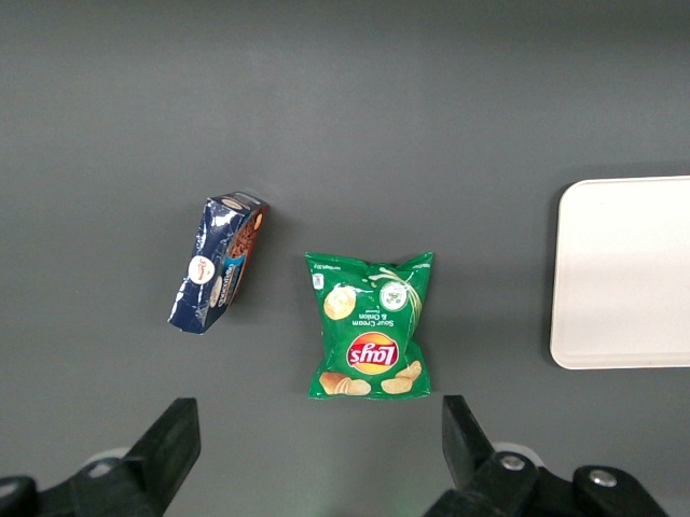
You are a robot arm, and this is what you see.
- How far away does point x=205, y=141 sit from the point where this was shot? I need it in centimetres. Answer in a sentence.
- Point x=205, y=141 is at a depth of 53 centimetres.
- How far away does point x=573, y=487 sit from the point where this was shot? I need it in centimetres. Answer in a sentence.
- Point x=573, y=487 is at a depth of 10 centimetres.
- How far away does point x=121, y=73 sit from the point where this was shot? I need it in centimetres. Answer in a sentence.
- Point x=121, y=73 is at a depth of 51 centimetres.
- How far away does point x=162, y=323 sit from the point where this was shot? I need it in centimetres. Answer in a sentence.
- Point x=162, y=323 is at a depth of 58 centimetres.
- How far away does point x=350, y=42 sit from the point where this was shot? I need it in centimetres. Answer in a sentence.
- Point x=350, y=42 is at a depth of 50 centimetres.
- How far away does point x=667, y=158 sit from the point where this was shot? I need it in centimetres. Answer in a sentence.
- Point x=667, y=158 is at a depth of 53 centimetres.
